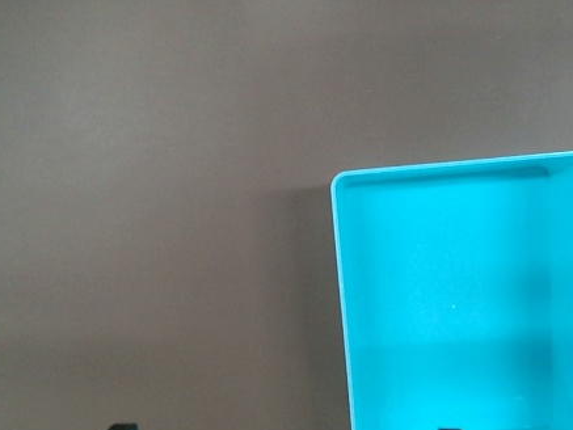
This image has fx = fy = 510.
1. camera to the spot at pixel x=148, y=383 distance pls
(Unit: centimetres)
around 59.3 cm
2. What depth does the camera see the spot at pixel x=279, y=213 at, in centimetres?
around 56.0 cm
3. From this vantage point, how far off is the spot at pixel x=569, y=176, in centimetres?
around 49.5 cm
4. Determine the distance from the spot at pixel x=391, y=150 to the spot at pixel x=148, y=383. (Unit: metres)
around 0.385 m
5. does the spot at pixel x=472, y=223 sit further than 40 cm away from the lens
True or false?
true
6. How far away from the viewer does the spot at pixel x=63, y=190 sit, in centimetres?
around 58.4 cm
